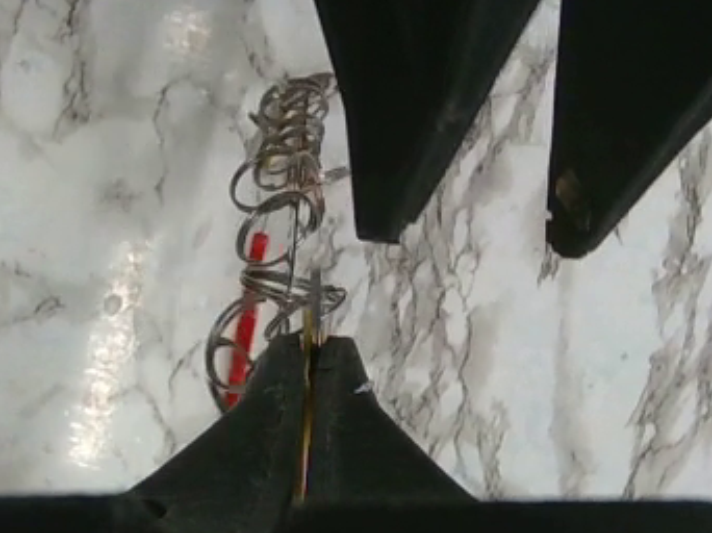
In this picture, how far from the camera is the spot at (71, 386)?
15.3 inches
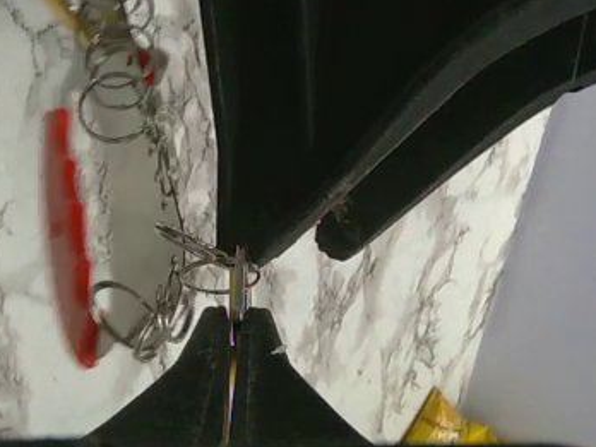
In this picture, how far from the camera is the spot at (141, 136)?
15.8 inches
